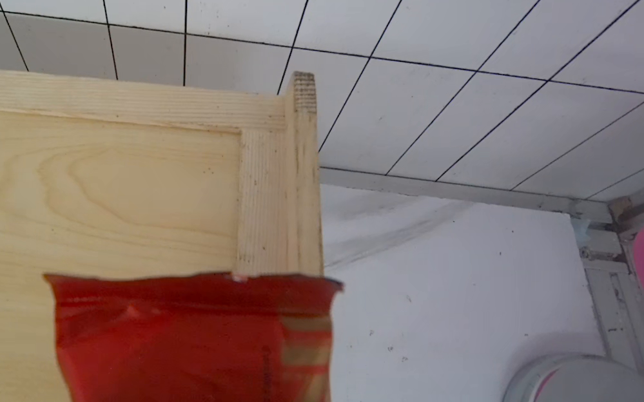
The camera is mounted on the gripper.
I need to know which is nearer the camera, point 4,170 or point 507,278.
Point 4,170

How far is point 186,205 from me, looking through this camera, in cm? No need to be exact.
17 centimeters

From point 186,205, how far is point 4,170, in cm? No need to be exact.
8 centimeters

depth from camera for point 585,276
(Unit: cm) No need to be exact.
48 centimeters

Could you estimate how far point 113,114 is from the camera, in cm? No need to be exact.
17 centimeters

